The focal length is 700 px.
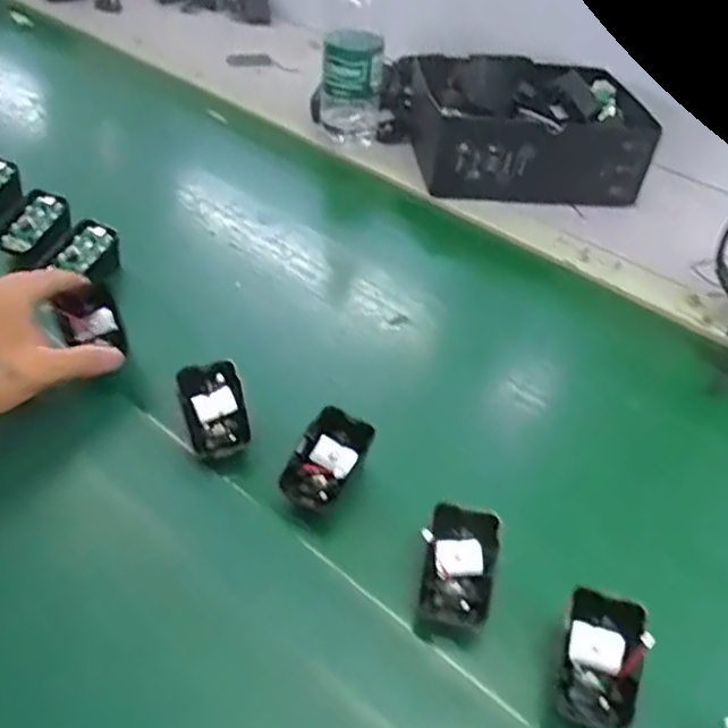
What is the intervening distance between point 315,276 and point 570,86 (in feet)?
1.344

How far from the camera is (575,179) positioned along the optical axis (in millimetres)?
761

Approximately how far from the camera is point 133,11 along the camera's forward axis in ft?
4.087

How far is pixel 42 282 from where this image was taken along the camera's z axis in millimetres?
491

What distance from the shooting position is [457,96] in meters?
0.751

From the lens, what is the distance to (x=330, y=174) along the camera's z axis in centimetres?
82.8

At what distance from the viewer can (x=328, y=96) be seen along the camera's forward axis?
0.802 metres

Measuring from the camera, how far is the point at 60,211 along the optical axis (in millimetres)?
631

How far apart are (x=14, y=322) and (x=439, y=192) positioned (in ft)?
1.540

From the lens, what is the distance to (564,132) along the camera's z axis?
2.375 ft

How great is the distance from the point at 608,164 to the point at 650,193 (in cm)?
6.5

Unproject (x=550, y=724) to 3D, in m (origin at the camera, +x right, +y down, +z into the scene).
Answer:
(0.105, 0.202, 0.392)

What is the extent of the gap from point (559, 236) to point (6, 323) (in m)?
0.516

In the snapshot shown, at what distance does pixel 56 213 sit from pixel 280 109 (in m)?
0.559

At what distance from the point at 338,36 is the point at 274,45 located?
0.401 metres

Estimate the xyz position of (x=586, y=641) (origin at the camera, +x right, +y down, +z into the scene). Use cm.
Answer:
(12.6, 15.7, 39.6)

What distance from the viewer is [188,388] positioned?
488 mm

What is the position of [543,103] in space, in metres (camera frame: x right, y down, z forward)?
(0.197, -0.285, 0.765)

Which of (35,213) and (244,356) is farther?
(244,356)

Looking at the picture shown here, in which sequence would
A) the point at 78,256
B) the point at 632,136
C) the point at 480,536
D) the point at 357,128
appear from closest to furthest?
the point at 480,536 < the point at 78,256 < the point at 632,136 < the point at 357,128

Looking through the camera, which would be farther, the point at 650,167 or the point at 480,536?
the point at 650,167

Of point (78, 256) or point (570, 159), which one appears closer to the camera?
point (78, 256)

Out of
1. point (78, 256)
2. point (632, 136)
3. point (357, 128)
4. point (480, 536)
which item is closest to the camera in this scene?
point (480, 536)
